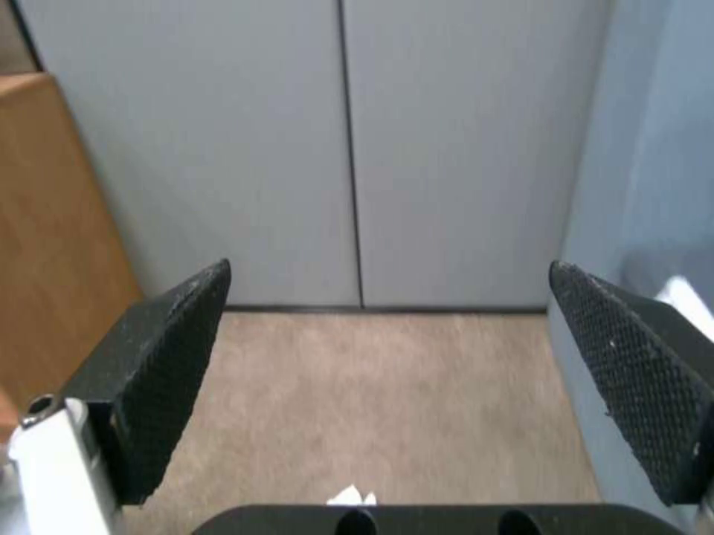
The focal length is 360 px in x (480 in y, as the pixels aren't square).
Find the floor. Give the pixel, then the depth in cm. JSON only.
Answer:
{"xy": [372, 394], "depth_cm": 69.7}

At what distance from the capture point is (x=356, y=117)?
652 mm

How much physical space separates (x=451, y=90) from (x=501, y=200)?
19.6 centimetres

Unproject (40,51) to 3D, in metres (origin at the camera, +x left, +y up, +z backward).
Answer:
(0.589, 0.298, -0.672)

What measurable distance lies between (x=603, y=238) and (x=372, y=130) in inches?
15.42

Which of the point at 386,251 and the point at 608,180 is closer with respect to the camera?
the point at 608,180

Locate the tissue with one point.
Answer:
[352,495]

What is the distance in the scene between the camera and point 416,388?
0.700 meters

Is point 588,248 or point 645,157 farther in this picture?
point 588,248

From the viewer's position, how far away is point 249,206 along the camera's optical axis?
776mm

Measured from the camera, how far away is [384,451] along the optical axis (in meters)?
0.618

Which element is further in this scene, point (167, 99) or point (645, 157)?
point (167, 99)

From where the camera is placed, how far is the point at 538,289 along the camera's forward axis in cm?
78.4

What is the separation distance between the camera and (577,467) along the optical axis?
57.1cm

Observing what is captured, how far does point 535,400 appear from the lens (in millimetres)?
660

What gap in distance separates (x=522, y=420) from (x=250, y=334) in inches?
22.86

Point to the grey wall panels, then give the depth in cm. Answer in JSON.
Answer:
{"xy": [349, 148], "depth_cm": 68.2}

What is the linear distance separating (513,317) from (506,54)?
0.426m

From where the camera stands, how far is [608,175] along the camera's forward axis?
1.698ft

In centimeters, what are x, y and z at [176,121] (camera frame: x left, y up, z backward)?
(35.0, 21.0, -70.3)
